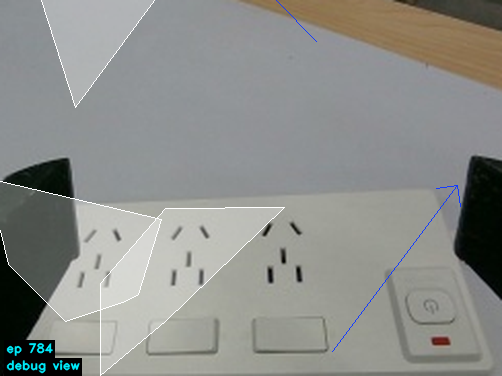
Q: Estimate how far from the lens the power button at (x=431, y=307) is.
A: Around 18.1 centimetres.
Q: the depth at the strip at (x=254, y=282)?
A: Around 19.8 centimetres.
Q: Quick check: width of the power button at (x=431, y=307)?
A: Around 1.3 centimetres.
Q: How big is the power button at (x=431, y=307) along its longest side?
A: Around 1.9 centimetres.
